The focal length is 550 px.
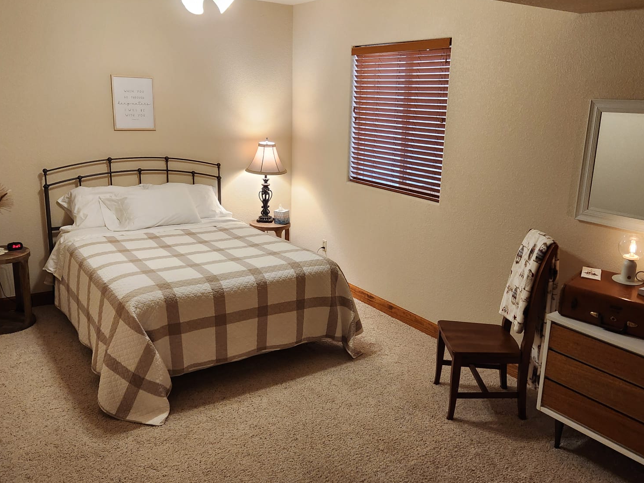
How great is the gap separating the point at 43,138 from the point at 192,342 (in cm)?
225

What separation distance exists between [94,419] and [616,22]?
3.29 meters

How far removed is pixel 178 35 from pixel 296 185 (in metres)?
1.72

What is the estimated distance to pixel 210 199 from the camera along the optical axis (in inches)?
188

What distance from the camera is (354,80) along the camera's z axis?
454 cm

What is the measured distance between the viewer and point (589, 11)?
2.74 m

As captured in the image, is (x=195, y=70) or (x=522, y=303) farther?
(x=195, y=70)

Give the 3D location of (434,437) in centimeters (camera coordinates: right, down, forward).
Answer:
(57, 99, 281)

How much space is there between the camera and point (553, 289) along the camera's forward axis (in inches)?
118

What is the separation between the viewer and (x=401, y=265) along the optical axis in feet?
14.0

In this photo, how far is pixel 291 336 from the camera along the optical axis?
350 centimetres

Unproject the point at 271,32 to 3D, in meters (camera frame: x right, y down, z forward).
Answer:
(-0.47, -1.93, 5.08)

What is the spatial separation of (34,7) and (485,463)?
4.21 metres

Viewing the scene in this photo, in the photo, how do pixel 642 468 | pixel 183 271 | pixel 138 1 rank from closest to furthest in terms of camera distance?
pixel 642 468 → pixel 183 271 → pixel 138 1

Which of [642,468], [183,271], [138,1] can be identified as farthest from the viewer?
[138,1]

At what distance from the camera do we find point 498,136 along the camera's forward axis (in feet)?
11.1

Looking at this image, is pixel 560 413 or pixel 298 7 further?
pixel 298 7

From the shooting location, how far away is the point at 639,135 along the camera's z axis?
104 inches

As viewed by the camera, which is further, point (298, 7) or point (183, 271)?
point (298, 7)

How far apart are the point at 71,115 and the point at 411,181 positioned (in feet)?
8.80

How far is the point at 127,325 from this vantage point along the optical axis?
9.52 feet

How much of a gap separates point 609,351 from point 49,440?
2.63 metres

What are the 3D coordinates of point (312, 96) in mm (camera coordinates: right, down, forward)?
(-90, -1338, 5073)
